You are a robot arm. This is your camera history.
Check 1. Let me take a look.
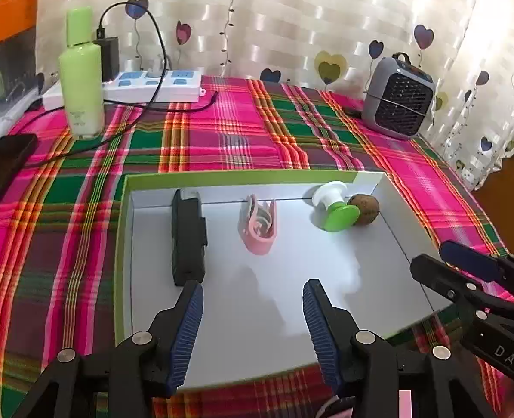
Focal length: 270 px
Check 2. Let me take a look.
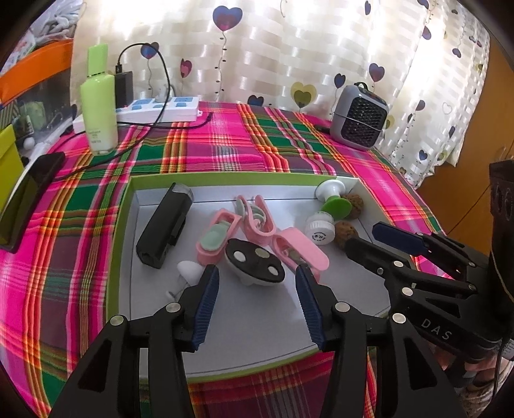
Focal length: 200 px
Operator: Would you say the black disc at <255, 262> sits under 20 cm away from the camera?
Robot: Yes.
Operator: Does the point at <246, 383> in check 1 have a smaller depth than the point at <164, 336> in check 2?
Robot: No.
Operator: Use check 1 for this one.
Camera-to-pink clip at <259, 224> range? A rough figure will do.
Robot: ~19 cm.
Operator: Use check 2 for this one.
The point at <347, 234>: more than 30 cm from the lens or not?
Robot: No.
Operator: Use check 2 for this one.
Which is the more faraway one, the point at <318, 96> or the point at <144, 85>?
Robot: The point at <318, 96>.
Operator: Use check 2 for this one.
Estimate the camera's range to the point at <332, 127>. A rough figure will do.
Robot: ~36 cm.
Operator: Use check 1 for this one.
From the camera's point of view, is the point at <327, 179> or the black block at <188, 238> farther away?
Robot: The point at <327, 179>.
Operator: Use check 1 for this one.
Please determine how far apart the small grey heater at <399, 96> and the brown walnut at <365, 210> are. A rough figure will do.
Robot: ~26 cm.
